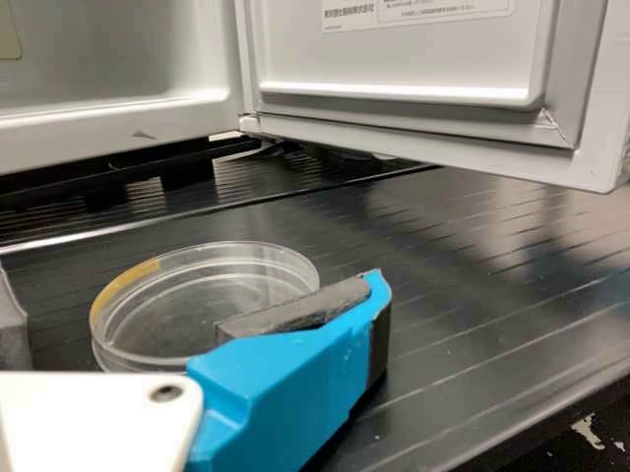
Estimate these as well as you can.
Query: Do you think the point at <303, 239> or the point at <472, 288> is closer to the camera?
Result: the point at <472, 288>
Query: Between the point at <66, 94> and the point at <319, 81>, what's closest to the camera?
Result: the point at <319, 81>
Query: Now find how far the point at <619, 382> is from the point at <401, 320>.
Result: ~81mm
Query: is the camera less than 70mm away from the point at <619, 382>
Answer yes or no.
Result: no
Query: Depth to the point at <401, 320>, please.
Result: ~196mm
